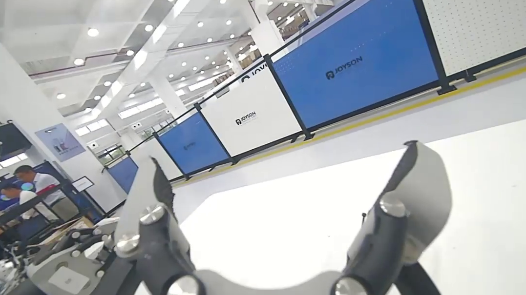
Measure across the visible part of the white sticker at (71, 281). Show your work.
Real size ≈ 3.7 cm
Opposite edges: (55, 273), (83, 287)
Size in pixels = √((83 − 55)² + (287 − 273)²) = 31 px
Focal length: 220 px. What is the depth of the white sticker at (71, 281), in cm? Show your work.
Depth = focal length × real size ÷ size in pixels = 220 × 3.7 ÷ 31 = 26.3 cm
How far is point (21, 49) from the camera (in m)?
5.393
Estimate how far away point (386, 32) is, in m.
1.929
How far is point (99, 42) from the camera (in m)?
6.337
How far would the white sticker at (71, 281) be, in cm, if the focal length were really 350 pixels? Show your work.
Depth = focal length × real size ÷ size in pixels = 350 × 3.7 ÷ 31 = 41.8 cm
